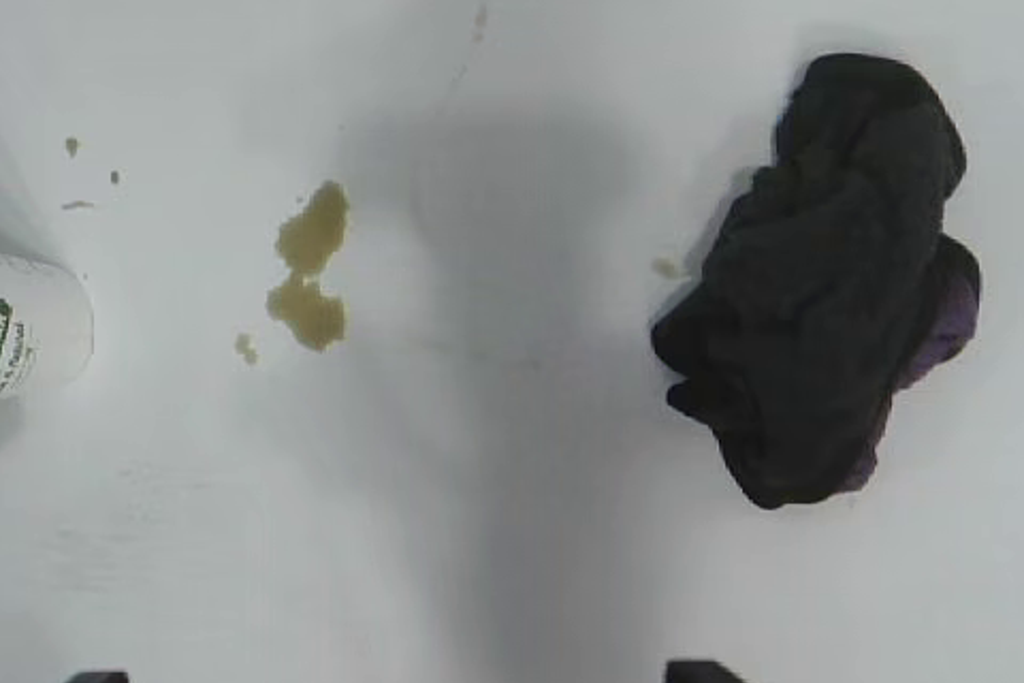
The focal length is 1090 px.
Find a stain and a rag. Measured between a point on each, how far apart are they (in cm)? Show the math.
Stain: pixel (308, 267), depth ~ 41.3 cm
Rag: pixel (816, 278), depth ~ 27.1 cm
Difference across the image ~ 13.7 cm
Depth difference = 41.3 - 27.1 = 14.2 cm
Distance = sqrt(difference across the image**2 + depth difference**2) = sqrt(13.7**2 + 14.2**2) = 19.7 cm
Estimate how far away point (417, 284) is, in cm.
38.6
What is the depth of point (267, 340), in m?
0.427
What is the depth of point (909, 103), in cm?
27.6
